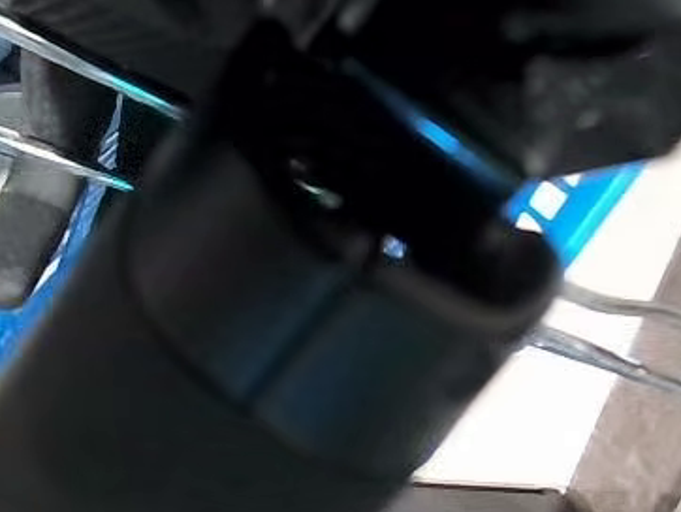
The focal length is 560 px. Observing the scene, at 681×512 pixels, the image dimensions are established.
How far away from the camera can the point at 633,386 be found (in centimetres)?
72.8

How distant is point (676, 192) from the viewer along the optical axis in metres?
0.68

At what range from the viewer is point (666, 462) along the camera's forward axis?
664 mm

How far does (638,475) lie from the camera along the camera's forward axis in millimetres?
696

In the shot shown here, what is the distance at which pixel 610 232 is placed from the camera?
67.8cm

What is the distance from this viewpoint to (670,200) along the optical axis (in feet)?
2.24

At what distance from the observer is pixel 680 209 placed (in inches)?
27.18

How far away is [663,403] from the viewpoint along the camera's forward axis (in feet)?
2.24

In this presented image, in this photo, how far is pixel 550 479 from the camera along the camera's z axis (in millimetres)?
796
